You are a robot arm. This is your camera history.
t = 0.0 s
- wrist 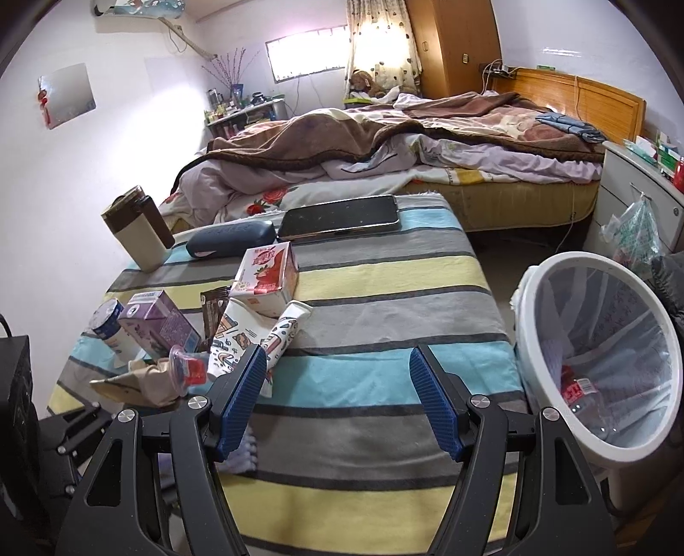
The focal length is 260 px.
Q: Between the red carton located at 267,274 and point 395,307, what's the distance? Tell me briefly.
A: Looks like 4.6 inches.
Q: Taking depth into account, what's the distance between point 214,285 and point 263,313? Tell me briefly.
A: Somewhere around 4.2 inches.
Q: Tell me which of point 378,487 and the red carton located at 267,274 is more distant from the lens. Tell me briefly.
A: Farther: the red carton located at 267,274
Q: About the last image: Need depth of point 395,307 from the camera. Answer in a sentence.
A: That's 8.6 inches.
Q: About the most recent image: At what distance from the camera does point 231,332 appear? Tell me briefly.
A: Depth: 7.8 inches.
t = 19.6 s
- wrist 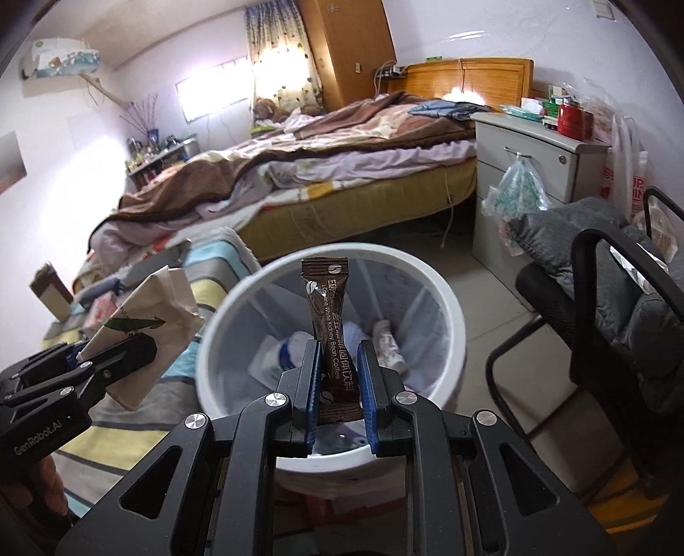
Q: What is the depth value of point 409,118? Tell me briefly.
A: 35.5 inches, roughly.
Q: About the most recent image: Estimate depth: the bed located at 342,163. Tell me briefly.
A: 31.8 inches or so.
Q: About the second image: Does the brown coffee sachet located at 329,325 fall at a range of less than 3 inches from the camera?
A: No.
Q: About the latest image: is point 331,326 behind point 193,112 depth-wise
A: No.
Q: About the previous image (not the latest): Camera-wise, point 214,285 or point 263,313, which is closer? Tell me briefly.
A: Going with point 263,313.
